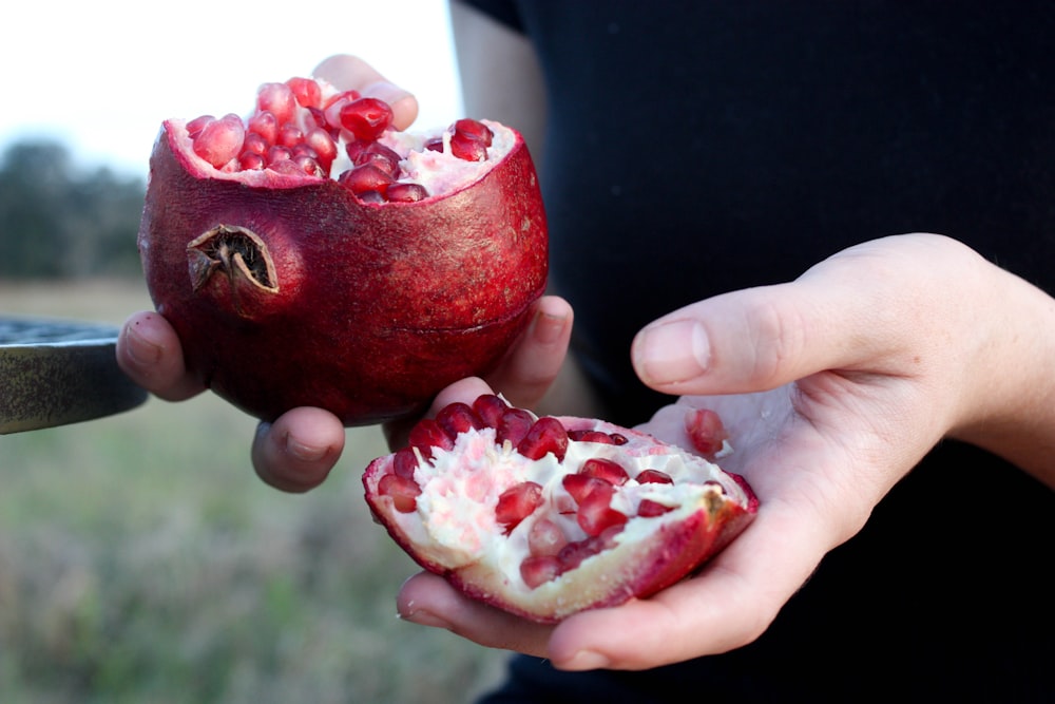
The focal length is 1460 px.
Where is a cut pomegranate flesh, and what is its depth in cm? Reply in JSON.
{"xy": [553, 509], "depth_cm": 30.7}
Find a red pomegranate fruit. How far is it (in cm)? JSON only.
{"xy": [341, 252], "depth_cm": 31.2}
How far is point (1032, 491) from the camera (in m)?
0.369
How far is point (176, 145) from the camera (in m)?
0.323
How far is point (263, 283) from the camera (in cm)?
31.0
